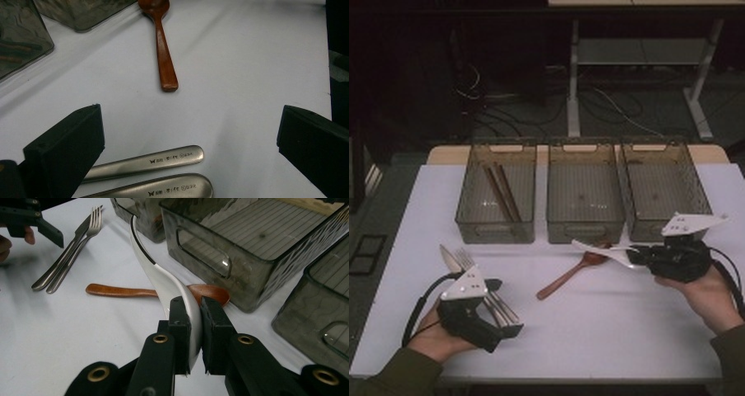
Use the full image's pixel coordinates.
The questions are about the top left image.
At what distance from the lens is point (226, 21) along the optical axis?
255 mm

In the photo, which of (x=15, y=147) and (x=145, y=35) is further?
(x=145, y=35)

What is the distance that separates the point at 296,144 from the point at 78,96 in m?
0.15

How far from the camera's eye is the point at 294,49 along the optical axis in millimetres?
228

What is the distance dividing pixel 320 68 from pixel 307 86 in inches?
1.78

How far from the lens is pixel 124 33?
0.21m

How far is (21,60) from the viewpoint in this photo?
0.15 metres

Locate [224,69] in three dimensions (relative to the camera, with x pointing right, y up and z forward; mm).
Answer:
(54, 31, 189)

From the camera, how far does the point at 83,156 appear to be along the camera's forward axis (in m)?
0.07

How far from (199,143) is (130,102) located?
6.6 cm

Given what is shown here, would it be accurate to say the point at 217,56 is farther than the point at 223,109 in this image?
Yes

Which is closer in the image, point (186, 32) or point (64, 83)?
point (64, 83)

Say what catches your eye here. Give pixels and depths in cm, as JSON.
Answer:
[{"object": "brown wooden spoon", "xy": [163, 51], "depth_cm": 18.4}]

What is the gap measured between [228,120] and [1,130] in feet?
0.55

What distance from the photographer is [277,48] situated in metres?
0.23

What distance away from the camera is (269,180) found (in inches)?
4.85

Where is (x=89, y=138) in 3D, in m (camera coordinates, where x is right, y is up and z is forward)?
(-0.033, -0.016, 0.070)

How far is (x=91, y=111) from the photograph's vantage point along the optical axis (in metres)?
0.07
